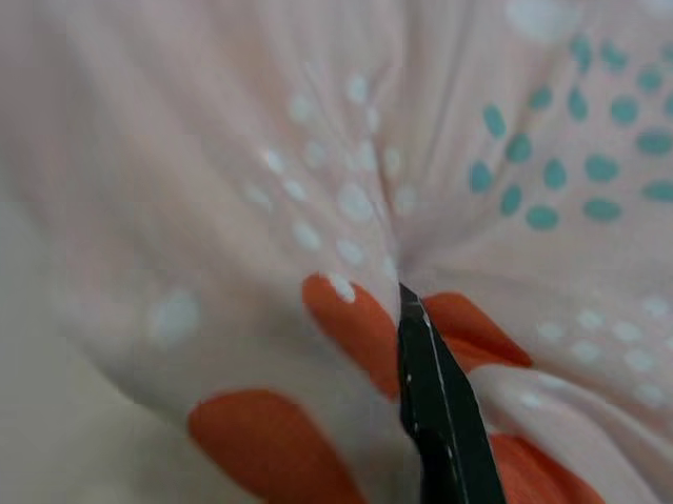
Input: Looking at this photo, what's the depth of the point at (581, 469)?
Output: 84 millimeters
Input: Check whether the distance from the camera to the point at (114, 435) is below 200 millimeters. (yes/no)
Output: yes
Input: Does the point at (477, 476) appear closer to the camera than the point at (420, 34) in this picture? (yes/no)
Output: yes
